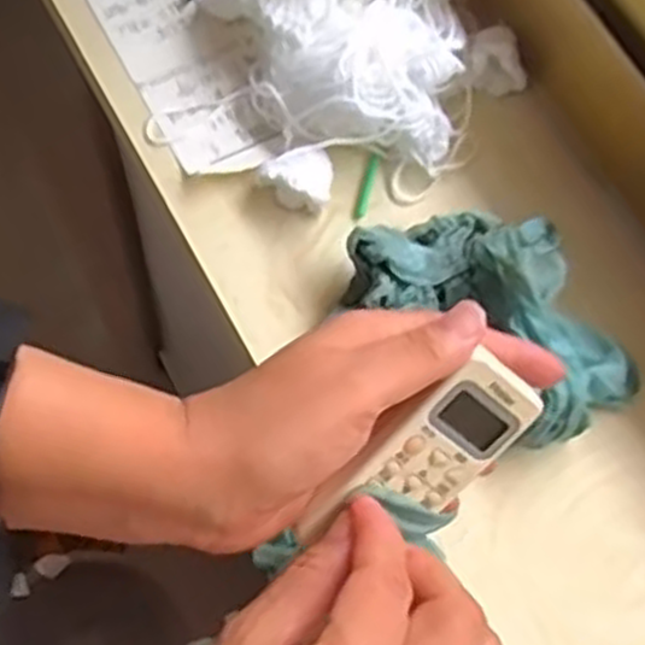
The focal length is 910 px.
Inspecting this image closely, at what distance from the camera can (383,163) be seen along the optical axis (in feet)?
1.69

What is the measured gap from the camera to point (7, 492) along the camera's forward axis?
284 millimetres

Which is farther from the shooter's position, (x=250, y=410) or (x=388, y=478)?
(x=388, y=478)

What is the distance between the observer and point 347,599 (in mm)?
277

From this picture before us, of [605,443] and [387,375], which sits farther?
[605,443]

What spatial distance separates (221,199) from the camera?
50.1cm

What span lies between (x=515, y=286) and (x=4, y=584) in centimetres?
83.0

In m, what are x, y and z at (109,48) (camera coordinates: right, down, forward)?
(-0.127, -0.161, 0.528)

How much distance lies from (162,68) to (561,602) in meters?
0.36

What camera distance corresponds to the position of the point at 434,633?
0.28 meters

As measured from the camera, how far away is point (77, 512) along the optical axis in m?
0.29

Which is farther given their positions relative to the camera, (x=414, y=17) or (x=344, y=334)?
(x=414, y=17)

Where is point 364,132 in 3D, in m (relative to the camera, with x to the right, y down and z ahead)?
(0.021, -0.100, 0.486)

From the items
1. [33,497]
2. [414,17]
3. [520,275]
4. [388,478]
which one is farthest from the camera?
[414,17]

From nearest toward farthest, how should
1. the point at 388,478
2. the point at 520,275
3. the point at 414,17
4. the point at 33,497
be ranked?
the point at 33,497
the point at 388,478
the point at 520,275
the point at 414,17

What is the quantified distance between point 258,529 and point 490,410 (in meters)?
0.09

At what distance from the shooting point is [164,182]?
49.6 centimetres

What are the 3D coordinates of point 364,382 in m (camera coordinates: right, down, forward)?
(0.013, 0.019, 0.296)

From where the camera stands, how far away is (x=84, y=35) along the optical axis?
535 mm

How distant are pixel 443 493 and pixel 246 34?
31.7cm

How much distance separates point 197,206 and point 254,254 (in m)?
0.04

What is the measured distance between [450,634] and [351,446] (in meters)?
0.06

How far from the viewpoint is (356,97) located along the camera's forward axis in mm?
478
